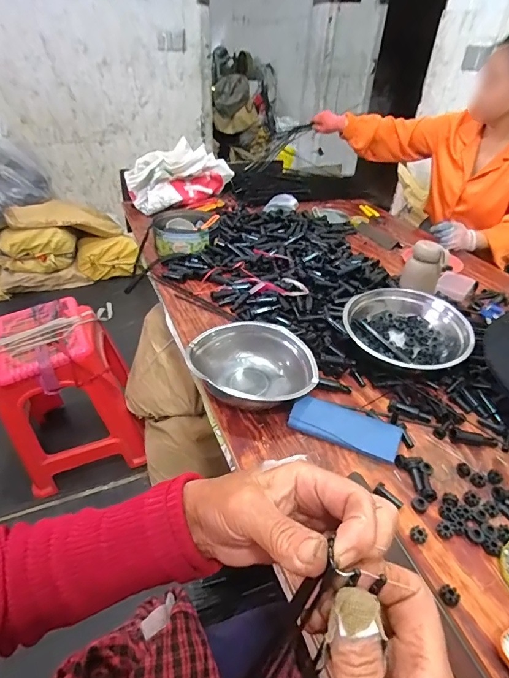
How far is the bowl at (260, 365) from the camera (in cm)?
65.2
